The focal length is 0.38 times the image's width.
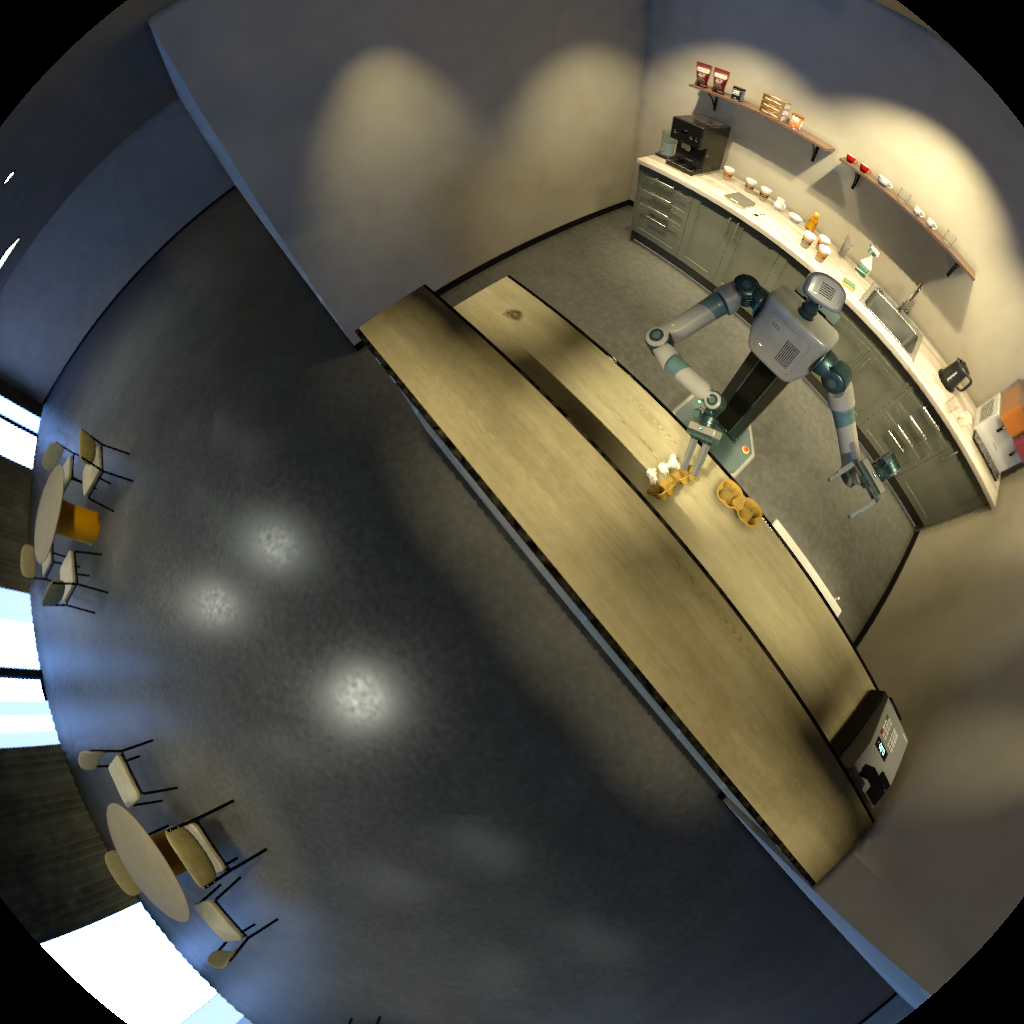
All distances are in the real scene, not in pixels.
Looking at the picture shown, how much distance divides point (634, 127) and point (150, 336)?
665.5 cm

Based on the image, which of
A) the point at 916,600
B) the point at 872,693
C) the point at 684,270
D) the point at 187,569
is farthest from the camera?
the point at 684,270

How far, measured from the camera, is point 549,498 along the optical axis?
114.2 cm

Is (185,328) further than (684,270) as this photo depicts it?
Yes

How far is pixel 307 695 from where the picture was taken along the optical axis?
2098 mm

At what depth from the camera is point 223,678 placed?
2.16m

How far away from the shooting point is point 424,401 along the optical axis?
1272 mm

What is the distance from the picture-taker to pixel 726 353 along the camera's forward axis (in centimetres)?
245.4

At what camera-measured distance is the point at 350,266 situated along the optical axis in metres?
2.08

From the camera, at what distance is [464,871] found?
170.6 centimetres

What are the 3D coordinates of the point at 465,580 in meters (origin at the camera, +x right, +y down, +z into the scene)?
(-0.270, 0.398, 2.210)

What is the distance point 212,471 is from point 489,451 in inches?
114.32

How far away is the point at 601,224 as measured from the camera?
9.661ft

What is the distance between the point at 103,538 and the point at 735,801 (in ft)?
20.15

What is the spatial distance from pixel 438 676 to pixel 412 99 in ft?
11.24

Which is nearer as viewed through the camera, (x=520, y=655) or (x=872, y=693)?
(x=872, y=693)

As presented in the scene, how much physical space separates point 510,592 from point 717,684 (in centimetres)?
136.7

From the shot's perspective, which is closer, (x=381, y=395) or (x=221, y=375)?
(x=381, y=395)

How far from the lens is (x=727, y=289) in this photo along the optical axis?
111.6 centimetres

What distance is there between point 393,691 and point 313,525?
3.998ft

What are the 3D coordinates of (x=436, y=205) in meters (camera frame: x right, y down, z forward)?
(-0.524, -2.125, 2.054)

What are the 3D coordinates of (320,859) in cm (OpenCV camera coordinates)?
(-139.8, 253.7, 175.1)

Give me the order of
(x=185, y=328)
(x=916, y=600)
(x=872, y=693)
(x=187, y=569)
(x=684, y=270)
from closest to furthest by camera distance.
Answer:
(x=872, y=693)
(x=916, y=600)
(x=187, y=569)
(x=684, y=270)
(x=185, y=328)
